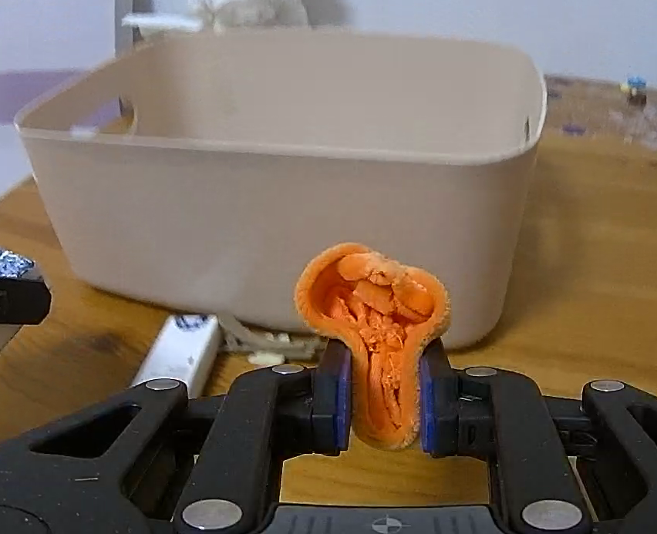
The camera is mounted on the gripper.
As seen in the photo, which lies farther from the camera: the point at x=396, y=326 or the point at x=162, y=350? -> the point at x=162, y=350
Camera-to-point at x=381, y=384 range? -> about 0.122 m
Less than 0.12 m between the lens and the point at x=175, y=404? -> yes
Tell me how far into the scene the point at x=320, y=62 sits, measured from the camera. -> about 0.417 m
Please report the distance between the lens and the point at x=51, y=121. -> about 0.336 m
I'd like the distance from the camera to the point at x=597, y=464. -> about 0.080 m
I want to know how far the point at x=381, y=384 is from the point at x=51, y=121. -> about 0.309 m
